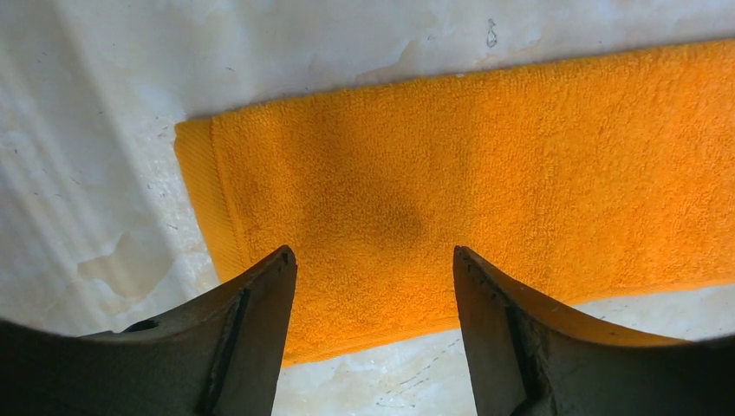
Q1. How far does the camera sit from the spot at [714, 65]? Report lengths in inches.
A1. 6.4 in

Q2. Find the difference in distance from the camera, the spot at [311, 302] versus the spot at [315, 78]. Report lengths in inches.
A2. 1.2 in

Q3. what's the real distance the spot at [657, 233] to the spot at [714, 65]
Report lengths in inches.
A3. 3.1 in

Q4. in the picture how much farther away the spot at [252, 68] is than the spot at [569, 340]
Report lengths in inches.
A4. 3.3 in

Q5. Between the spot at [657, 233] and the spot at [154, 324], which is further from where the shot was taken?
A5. the spot at [657, 233]

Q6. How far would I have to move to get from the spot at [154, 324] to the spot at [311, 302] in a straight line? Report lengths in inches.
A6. 4.4 in

